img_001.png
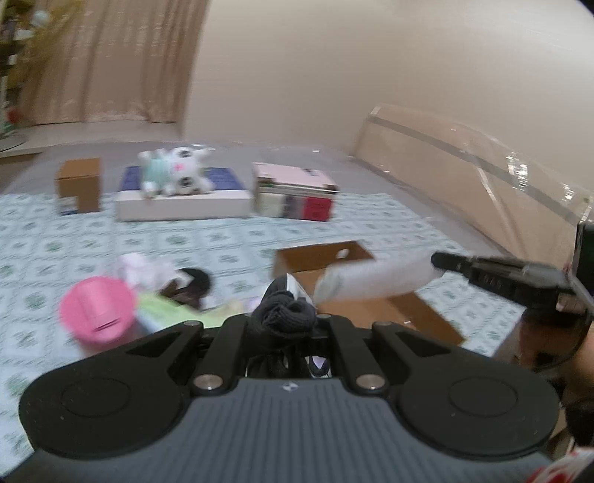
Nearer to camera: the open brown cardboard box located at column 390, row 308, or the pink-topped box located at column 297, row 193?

open brown cardboard box

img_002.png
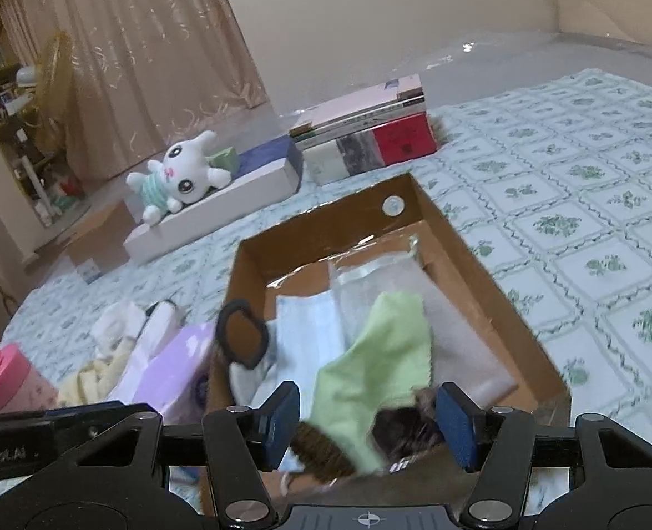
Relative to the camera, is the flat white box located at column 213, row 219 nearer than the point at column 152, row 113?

yes

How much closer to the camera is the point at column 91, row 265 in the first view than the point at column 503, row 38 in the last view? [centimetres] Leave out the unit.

91

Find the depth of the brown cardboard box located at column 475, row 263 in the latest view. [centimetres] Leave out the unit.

29

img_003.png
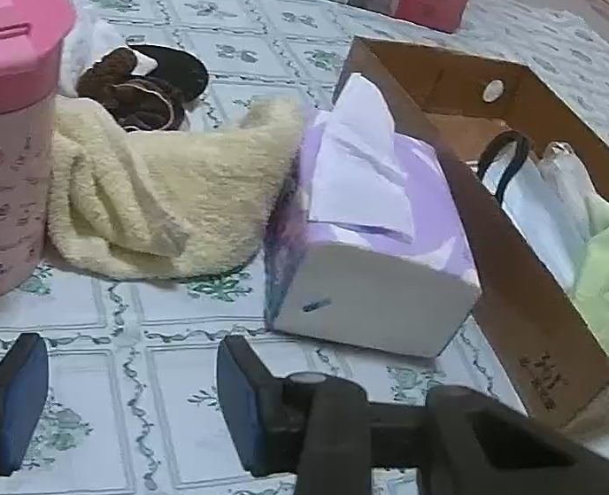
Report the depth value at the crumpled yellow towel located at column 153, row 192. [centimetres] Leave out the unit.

33

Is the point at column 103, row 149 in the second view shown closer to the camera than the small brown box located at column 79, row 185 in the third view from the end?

no

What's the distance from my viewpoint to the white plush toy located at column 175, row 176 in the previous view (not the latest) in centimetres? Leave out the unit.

70

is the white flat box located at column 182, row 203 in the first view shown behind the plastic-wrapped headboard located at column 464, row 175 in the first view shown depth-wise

no

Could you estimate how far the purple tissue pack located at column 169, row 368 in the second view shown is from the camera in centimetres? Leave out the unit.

32

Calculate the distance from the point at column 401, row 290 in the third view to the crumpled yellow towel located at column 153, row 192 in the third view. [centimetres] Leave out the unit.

13

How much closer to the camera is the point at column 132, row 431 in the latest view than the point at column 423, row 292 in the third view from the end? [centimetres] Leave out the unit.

35

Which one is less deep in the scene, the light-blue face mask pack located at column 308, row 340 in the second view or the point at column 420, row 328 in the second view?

point at column 420, row 328 in the second view

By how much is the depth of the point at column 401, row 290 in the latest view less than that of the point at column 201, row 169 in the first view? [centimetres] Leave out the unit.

37

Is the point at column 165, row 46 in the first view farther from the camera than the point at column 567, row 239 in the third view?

yes

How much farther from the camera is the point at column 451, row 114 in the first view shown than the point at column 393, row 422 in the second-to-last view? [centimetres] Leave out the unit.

107

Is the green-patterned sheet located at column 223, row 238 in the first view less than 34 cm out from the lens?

no

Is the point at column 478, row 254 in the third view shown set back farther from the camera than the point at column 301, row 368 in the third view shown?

yes

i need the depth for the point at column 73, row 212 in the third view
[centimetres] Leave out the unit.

32

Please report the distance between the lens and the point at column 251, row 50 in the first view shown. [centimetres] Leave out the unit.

127

